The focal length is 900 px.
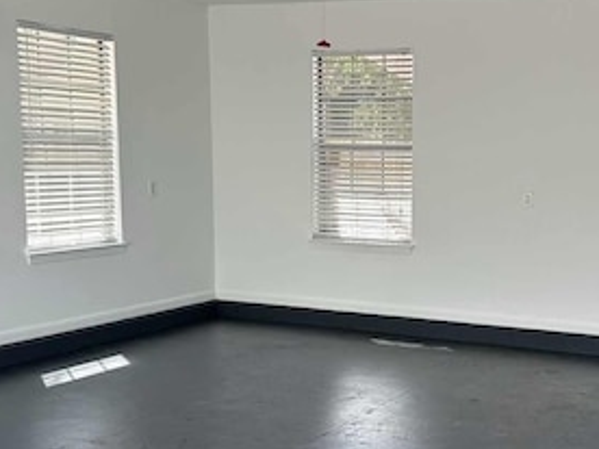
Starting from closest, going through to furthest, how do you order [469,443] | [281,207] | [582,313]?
[469,443], [582,313], [281,207]

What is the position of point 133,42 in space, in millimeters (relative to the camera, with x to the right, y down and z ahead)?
(-1143, -1272, 6742)

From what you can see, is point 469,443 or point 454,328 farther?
point 454,328

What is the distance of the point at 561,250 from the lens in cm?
609

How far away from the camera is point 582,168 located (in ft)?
19.6

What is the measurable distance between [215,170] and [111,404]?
2954 mm

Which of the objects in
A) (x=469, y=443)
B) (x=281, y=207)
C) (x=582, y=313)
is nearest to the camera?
(x=469, y=443)

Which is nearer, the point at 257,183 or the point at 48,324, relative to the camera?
the point at 48,324

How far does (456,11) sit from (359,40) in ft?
2.63

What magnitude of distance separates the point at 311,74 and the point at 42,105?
201 centimetres

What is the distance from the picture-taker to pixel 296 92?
7.18 meters

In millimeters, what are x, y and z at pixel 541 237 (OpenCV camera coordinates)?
(1691, 87, 6170)

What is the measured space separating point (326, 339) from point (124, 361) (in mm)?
1474

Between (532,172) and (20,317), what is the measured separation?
3502 millimetres

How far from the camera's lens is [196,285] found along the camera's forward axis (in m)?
7.45

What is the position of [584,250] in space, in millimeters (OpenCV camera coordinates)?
(1952, 172, 5998)

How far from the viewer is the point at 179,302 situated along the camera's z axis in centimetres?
725

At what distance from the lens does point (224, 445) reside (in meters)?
4.24

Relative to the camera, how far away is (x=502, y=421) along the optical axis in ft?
14.9

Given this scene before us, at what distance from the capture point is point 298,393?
516cm

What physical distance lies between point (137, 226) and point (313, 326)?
5.01ft

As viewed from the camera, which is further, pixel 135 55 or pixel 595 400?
pixel 135 55

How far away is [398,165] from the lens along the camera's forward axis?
6.80 meters
